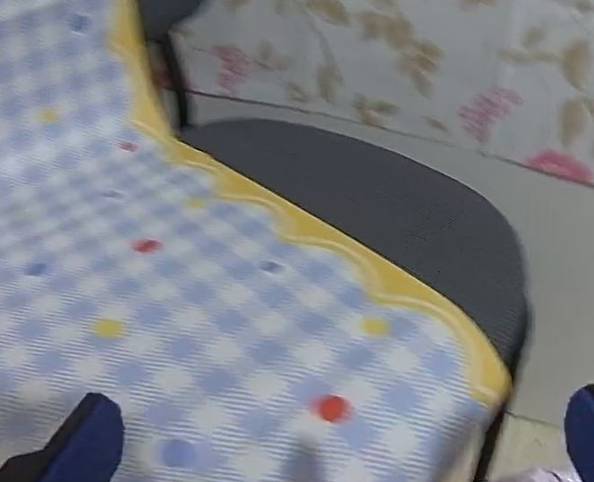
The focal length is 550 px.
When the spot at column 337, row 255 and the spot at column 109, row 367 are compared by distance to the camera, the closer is the spot at column 109, row 367.
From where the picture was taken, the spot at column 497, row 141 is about 56 centimeters away.
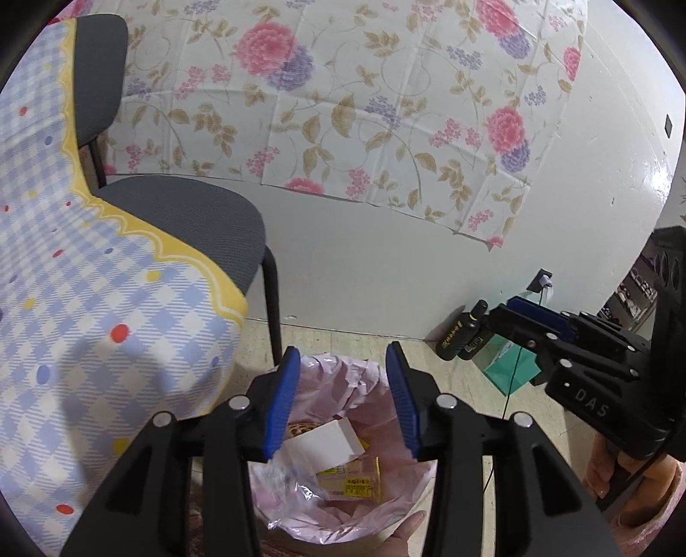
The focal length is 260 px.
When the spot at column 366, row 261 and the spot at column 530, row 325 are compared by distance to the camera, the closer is the spot at column 530, row 325.
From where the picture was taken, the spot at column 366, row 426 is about 43 centimeters away.
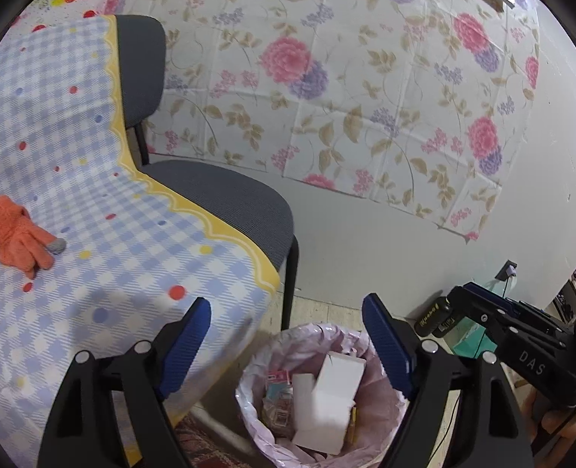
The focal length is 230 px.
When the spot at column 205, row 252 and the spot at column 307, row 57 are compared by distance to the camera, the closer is the spot at column 205, row 252.
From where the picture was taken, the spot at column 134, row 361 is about 6 centimeters away.
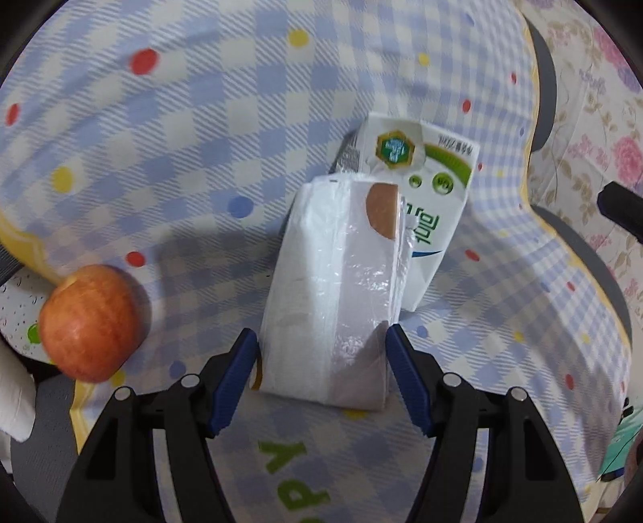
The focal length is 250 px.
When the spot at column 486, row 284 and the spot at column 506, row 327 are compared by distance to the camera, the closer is the spot at column 506, row 327.
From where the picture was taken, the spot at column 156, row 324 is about 15 centimeters away.
